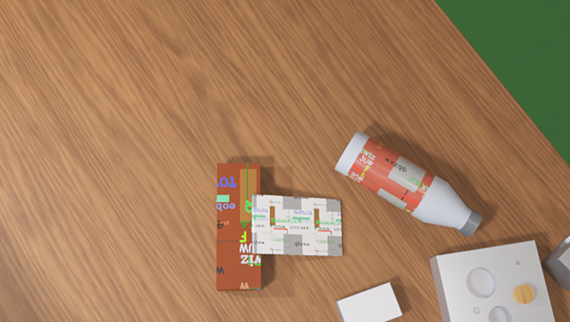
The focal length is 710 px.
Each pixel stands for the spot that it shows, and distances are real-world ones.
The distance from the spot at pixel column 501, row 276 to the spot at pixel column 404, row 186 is 0.14 m.
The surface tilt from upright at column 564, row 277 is 0 deg.
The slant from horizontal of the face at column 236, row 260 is 0 deg.
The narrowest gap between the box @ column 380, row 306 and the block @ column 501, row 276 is 0.05 m.
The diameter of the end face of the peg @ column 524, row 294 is 0.02 m.
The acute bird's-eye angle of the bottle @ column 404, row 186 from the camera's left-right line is 31 deg.
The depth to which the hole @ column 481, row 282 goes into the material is 0.01 m.
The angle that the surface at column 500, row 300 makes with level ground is 0 deg.
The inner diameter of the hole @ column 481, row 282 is 0.03 m.
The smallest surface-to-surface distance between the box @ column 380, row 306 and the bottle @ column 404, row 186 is 0.08 m.
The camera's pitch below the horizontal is 75 deg.
